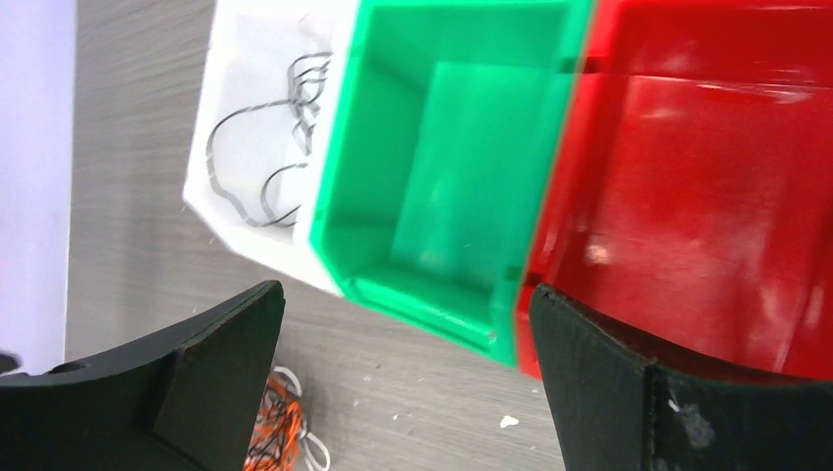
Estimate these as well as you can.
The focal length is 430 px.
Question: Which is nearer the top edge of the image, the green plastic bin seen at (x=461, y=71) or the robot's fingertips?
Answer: the green plastic bin seen at (x=461, y=71)

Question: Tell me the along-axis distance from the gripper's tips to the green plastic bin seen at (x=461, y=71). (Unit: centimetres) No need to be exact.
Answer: 18

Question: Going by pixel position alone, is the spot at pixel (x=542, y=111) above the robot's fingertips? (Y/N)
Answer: Y

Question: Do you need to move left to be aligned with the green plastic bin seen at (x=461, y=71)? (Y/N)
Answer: N

